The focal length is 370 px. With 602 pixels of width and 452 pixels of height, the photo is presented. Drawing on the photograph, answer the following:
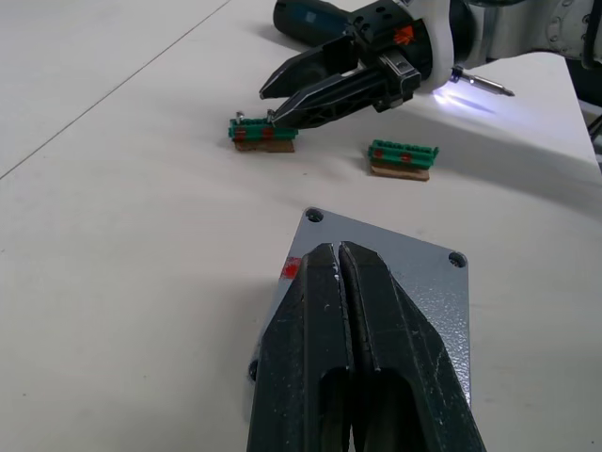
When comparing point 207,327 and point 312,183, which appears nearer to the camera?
point 207,327

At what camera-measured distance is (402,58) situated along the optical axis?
8.64 inches

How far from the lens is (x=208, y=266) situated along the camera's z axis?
187mm

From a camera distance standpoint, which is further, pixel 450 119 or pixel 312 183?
pixel 450 119

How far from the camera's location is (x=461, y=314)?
0.129 meters

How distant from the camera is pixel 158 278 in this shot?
0.587 ft

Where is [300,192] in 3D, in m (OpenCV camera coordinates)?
(-0.001, -0.020, 0.234)

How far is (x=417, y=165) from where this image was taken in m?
0.250

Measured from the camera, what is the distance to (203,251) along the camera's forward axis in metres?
0.193

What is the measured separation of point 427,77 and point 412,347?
220 millimetres

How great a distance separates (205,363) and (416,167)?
184 mm

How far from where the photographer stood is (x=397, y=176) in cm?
25.3

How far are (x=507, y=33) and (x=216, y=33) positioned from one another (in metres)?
0.255

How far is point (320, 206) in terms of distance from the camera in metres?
0.228

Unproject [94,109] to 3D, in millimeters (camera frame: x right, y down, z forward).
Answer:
(-147, -81, 259)

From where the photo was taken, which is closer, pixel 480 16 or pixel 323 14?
pixel 480 16

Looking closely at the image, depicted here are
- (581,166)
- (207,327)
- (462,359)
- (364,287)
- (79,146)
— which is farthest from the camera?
(581,166)

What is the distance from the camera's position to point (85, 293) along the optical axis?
0.169 metres

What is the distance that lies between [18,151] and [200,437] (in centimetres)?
20.6

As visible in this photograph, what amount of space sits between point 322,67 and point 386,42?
5.0cm

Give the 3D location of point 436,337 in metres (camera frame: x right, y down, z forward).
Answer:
(0.024, 0.020, 0.064)

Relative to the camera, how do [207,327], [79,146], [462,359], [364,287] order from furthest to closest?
[79,146]
[207,327]
[462,359]
[364,287]

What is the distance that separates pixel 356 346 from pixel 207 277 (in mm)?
133
